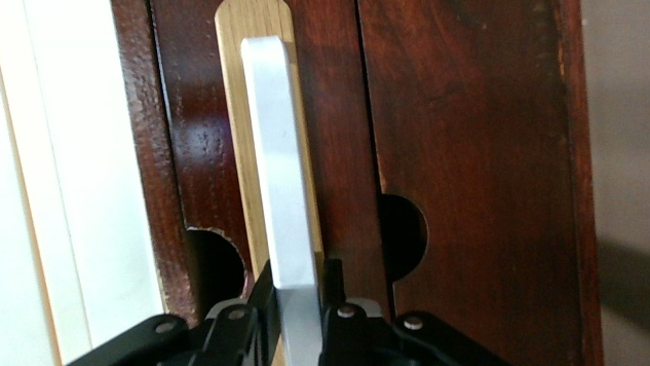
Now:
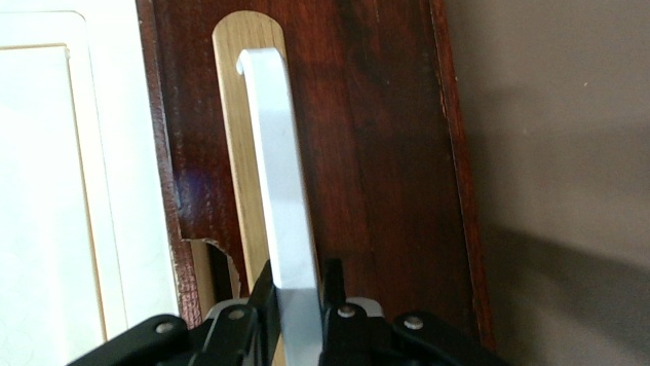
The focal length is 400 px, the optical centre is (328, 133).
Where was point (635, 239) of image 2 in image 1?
out of view
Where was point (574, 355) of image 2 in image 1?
out of view
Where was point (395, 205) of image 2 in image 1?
[485, 208]
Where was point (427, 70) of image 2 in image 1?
[543, 9]
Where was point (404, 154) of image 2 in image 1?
[501, 136]
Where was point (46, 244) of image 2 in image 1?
out of view
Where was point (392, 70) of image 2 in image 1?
[492, 7]
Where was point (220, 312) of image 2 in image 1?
on the gripper
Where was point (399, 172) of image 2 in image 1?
[494, 161]
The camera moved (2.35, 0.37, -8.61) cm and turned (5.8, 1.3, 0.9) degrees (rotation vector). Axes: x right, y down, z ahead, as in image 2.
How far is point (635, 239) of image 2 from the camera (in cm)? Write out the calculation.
Same point in image 1: out of view, so can't triangulate
Estimated depth ≈ 15.7 cm
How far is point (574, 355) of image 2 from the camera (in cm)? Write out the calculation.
Same point in image 1: out of view, so can't triangulate
Estimated depth ≈ 19.5 cm
